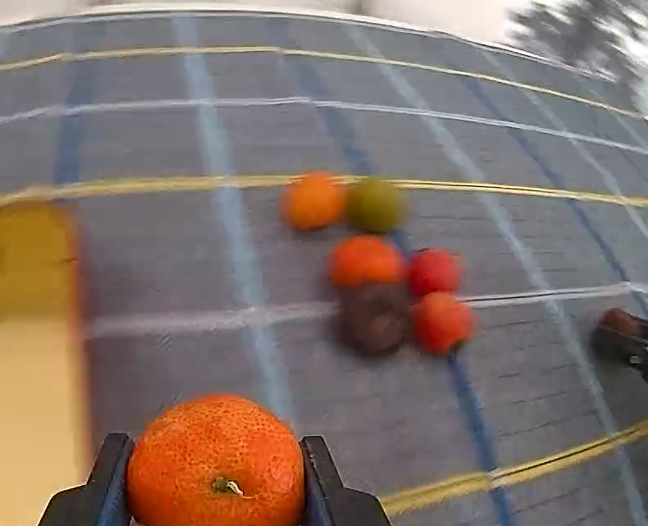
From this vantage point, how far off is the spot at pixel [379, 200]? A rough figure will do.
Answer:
About 30 cm.
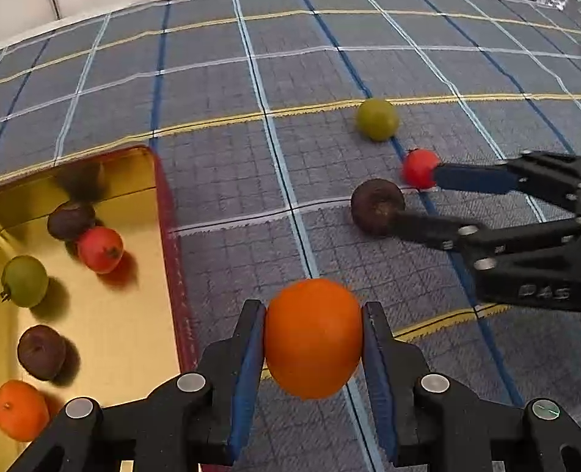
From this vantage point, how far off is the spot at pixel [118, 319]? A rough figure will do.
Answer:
About 23 cm.
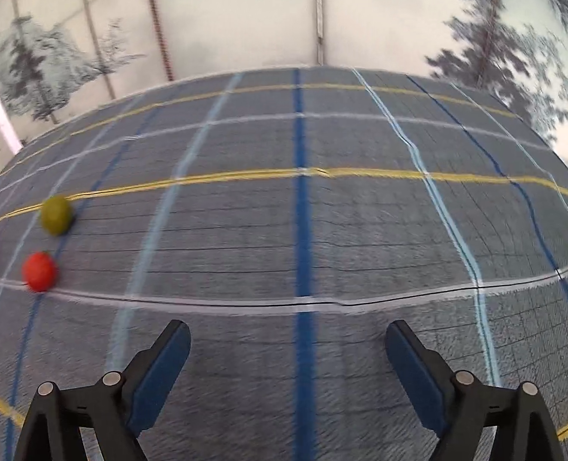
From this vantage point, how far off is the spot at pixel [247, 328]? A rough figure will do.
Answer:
About 12 cm.
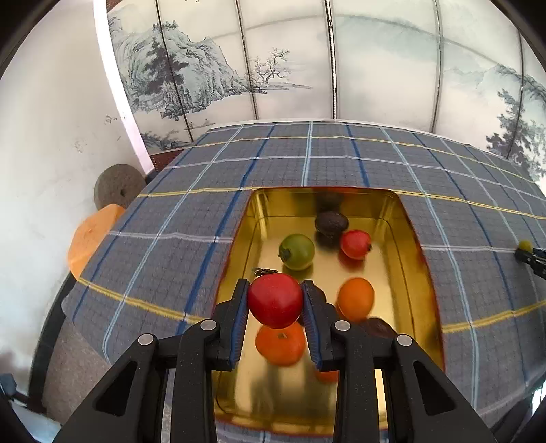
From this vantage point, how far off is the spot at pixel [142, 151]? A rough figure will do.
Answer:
About 138 cm.
